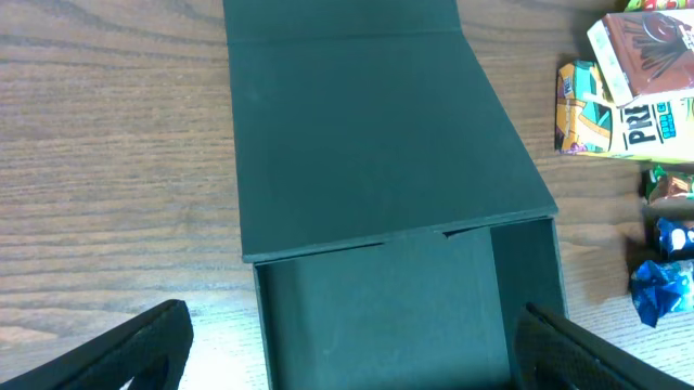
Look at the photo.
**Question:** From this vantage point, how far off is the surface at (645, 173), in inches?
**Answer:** 13 in

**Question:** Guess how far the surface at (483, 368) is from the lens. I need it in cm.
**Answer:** 30 cm

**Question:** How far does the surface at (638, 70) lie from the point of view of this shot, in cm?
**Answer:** 28 cm

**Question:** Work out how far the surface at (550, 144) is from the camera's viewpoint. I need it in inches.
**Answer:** 13 in

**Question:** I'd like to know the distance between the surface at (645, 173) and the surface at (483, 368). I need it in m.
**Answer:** 0.24 m

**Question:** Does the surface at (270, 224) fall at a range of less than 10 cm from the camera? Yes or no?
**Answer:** no

